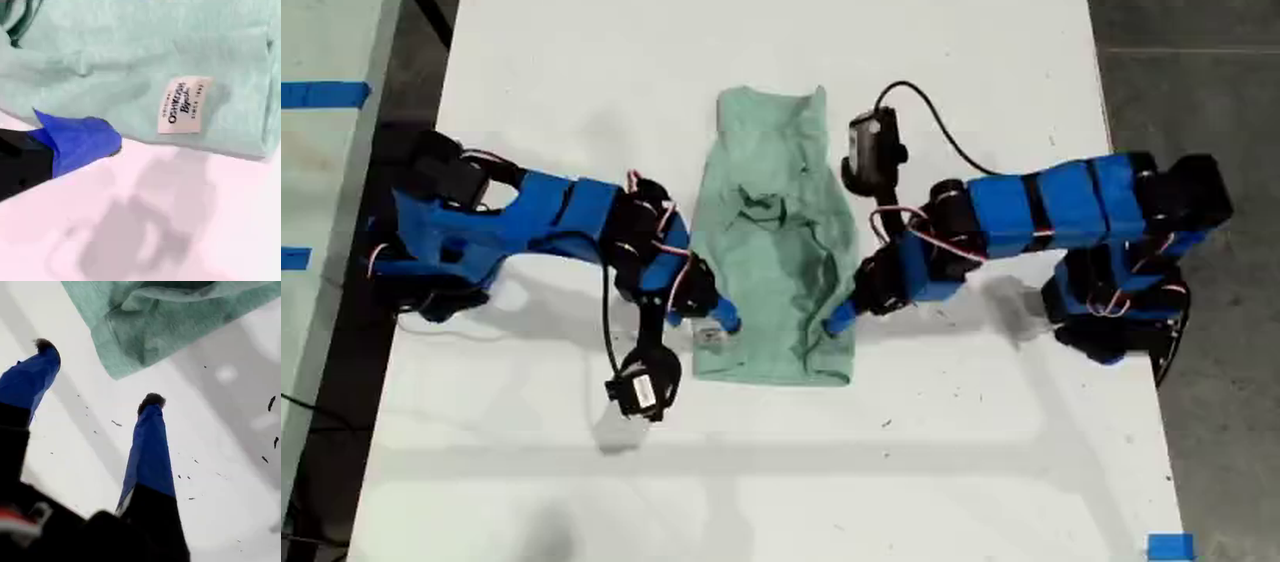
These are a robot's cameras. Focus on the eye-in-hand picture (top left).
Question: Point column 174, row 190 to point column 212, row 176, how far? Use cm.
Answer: 1.8 centimeters

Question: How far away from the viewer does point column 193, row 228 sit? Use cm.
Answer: 14.6 centimeters

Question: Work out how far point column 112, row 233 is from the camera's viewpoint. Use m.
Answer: 0.170 meters

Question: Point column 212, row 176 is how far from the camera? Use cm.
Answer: 14.3 centimeters

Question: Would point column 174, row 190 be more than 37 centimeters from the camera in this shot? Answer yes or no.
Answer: no

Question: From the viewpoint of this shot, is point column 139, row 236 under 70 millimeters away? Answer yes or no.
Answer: no

